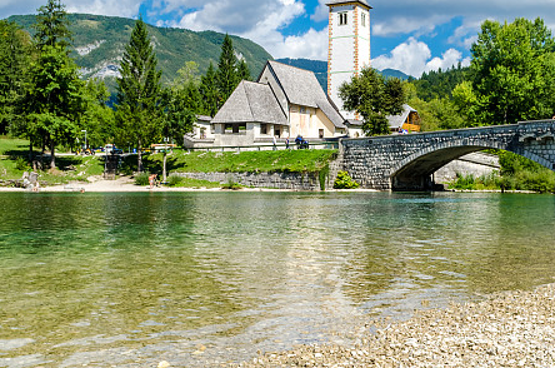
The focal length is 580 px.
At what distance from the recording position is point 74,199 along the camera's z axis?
43.7 metres

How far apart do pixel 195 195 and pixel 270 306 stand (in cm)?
4049

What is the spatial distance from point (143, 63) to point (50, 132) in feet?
58.3

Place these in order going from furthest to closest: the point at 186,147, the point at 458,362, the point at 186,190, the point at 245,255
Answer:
the point at 186,147 → the point at 186,190 → the point at 245,255 → the point at 458,362

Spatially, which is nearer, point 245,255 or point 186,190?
point 245,255

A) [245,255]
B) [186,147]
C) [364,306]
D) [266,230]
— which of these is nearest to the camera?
[364,306]

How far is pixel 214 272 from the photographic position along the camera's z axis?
539 inches

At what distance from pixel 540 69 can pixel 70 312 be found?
68758mm

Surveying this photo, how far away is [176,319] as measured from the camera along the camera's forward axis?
9.34m

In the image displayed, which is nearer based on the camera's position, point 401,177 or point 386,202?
point 386,202

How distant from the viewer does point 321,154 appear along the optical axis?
2416 inches

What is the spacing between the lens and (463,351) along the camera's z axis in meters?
7.05

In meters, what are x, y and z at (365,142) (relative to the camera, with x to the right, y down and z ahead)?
(9.04, -4.23, 58.21)

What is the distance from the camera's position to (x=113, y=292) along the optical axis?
11627 mm

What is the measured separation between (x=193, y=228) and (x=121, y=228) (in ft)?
9.28

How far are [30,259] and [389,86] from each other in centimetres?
5552

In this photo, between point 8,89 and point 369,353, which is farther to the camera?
point 8,89

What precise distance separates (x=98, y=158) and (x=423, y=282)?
6127cm

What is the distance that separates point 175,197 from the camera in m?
47.8

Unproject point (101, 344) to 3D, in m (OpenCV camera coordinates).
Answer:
(-2.38, 2.20, 8.01)

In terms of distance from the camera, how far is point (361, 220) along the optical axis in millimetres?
26662

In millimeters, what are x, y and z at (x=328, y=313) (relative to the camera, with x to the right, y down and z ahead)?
(860, 2176, 9547)

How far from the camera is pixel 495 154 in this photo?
68345 millimetres
